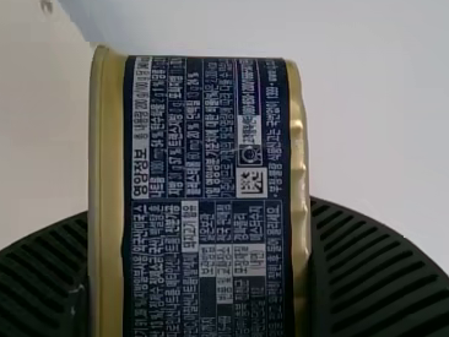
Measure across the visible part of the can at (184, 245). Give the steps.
True size ≈ 4.7 cm
Edge pixels: (90, 245), (309, 245)
Size in the image = 309 - 90 = 219 px
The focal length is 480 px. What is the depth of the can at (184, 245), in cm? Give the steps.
Depth = focal length * true size / size in the image = 480 * 4.7 / 219 = 10.3 cm
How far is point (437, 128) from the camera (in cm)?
58.7
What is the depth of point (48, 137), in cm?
48.9
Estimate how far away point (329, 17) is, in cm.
52.8
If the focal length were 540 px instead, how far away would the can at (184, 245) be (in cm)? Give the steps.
Depth = focal length * true size / size in the image = 540 * 4.7 / 219 = 11.6 cm
